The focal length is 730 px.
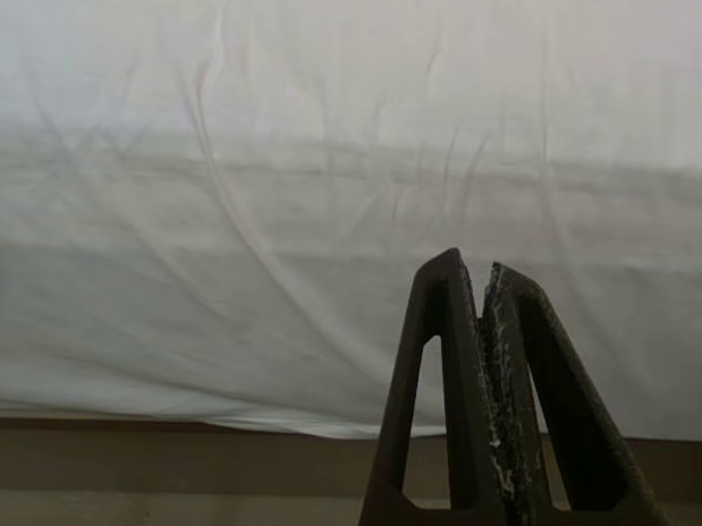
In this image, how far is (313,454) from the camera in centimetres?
84.8

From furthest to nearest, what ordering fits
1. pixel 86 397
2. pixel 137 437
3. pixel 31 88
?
pixel 137 437 > pixel 86 397 > pixel 31 88

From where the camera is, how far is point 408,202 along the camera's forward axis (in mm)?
373

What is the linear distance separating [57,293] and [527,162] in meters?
0.278

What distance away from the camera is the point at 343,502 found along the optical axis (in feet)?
2.623

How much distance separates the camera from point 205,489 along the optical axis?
821mm

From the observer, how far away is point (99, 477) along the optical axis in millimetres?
842

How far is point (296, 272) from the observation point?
404mm

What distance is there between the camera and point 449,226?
0.375m

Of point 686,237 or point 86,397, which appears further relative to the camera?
point 86,397

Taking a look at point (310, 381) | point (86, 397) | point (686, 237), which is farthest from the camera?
point (86, 397)

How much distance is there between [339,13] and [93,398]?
298mm

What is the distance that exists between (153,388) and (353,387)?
0.135 m

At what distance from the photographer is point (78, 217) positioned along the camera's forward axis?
0.409 metres

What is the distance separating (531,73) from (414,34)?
6.6 cm

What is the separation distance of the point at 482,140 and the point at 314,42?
106mm

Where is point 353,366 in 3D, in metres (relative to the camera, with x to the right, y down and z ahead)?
(0.002, 0.063, 0.443)

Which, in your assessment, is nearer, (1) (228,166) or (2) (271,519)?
(1) (228,166)

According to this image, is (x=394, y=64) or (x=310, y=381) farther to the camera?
(x=310, y=381)

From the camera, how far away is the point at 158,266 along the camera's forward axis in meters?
0.417

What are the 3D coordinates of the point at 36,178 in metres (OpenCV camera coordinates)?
(-0.162, -0.043, 0.403)

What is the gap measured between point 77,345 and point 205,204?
14.6 centimetres

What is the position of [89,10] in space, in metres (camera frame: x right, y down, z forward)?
(-0.141, -0.136, 0.424)
